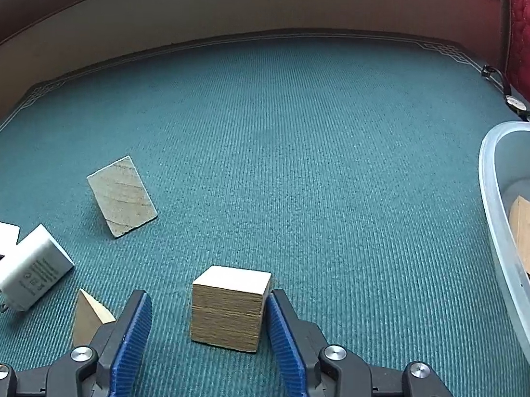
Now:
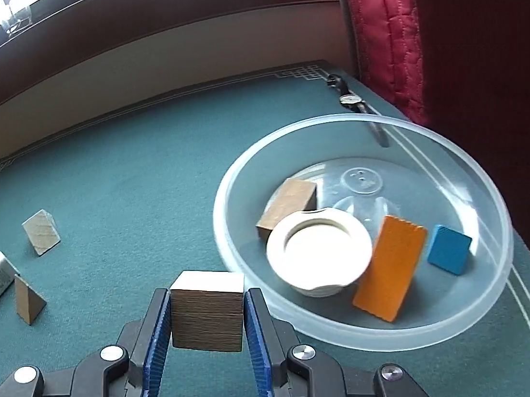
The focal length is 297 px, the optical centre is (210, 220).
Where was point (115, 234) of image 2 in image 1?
[278, 224]
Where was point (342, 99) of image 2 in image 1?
[508, 99]
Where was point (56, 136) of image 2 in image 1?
[127, 58]
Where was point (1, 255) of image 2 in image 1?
[43, 233]
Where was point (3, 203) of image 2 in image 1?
[46, 136]
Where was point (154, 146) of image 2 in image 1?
[299, 89]
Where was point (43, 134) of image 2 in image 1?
[108, 55]
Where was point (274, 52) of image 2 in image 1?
[415, 17]
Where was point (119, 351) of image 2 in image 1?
on the gripper
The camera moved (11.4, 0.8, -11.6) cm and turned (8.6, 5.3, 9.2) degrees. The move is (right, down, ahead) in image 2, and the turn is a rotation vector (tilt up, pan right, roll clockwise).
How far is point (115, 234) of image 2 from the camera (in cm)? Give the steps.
Match in image 1: (278, 224)
Lens distortion: small
Without the rotation = (278, 224) rotated by (-8.6, -5.3, -9.2) degrees = (254, 260)
Shift in x = 254 − 115 = 139 px
Pixels from centre = 254 − 210 = 44 px
Depth = (focal length × move right − pixels from centre × move ahead) / shift = (297 × 11.4 − 44 × (-11.6)) / 139 = (3385.8 − (-510.4)) / 139 = 3896.2 / 139 = 28.0 cm
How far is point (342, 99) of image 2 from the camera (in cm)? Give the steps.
Match in image 1: (508, 99)
Lens distortion: too large to triangulate
Depth by eye ≈ 34.5 cm
